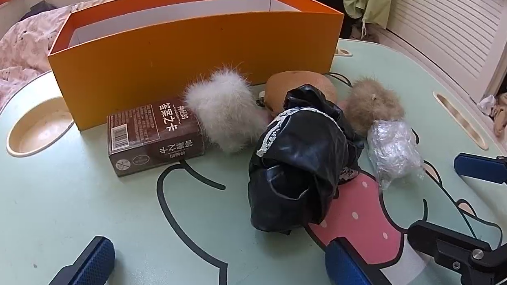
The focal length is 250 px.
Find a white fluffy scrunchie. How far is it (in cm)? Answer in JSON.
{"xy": [224, 107], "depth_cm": 12.6}
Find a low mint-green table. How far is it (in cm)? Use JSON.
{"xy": [57, 221], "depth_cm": 12.1}
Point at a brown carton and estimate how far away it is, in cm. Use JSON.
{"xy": [155, 140], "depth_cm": 13.4}
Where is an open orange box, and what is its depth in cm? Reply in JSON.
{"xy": [196, 54], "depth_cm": 15.9}
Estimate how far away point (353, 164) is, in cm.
13.0
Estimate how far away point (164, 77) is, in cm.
16.4
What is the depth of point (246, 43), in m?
0.166
